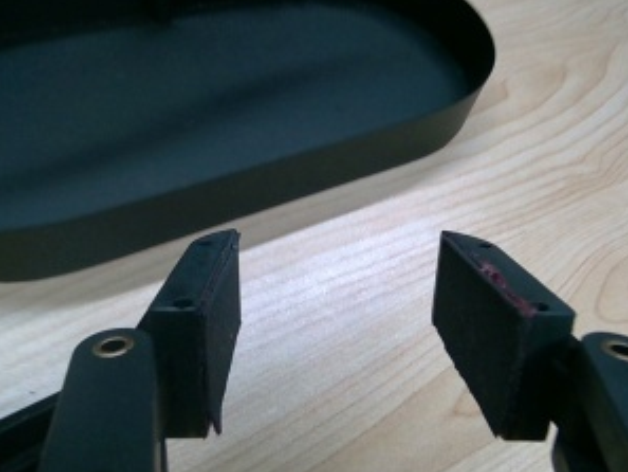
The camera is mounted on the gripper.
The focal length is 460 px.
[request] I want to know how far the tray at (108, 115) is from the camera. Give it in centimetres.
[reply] 20.6 centimetres.
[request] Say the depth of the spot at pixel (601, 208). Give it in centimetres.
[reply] 21.8 centimetres.
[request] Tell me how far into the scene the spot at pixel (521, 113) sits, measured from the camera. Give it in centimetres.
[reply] 25.3 centimetres.
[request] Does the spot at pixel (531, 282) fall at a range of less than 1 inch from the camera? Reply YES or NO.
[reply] NO.
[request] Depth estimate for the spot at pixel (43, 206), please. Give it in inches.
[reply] 6.8 inches.
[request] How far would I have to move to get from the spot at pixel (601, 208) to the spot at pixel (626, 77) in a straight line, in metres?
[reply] 0.127 metres.
